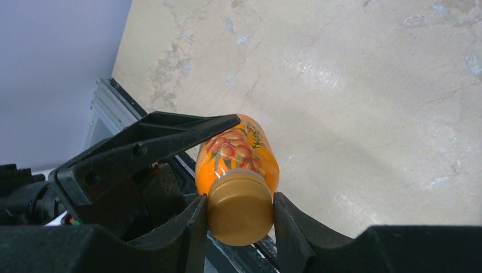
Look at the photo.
Let's figure out how wide the small squat orange bottle is. [centimeters] Round it. Say it as you would aloud. Six centimetres
Farther one, the cap or the small squat orange bottle? The small squat orange bottle
How far are the small squat orange bottle at (x=236, y=165) and the cap at (x=240, y=202) from each other in centimeters? Round it. Say it as you would aloud. Four centimetres
